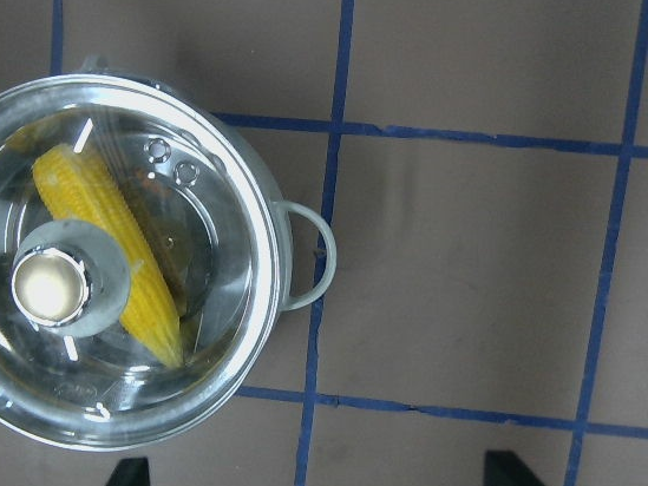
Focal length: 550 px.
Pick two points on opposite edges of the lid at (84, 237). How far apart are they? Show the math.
Real span ≈ 23.8 cm
Edges: (33, 82), (152, 439)
Span in the image = √((152 - 33)² + (439 - 82)²) = 376 px
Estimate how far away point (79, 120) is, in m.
0.357
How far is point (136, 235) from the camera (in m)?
0.396
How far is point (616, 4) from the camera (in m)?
0.431
